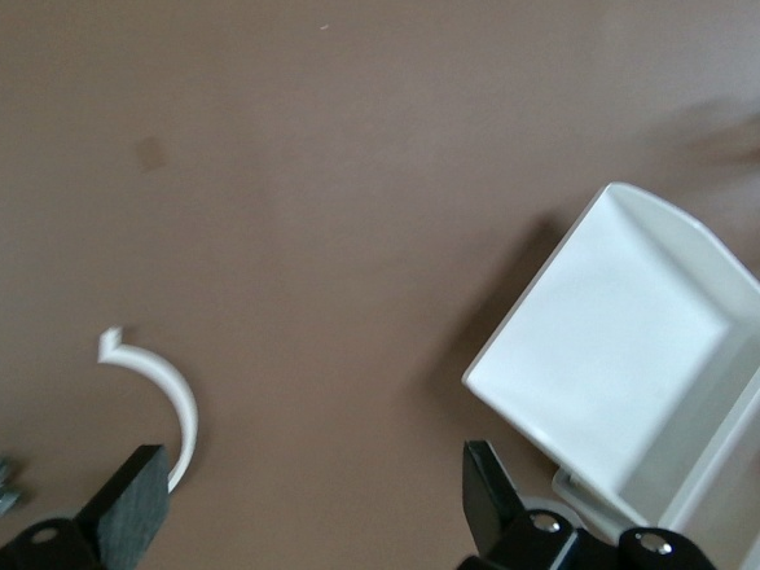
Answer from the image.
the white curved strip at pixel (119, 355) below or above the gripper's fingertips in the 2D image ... above
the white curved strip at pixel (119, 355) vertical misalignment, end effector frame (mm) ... 48 down
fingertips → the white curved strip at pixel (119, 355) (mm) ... 360
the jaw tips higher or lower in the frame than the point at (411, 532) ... higher
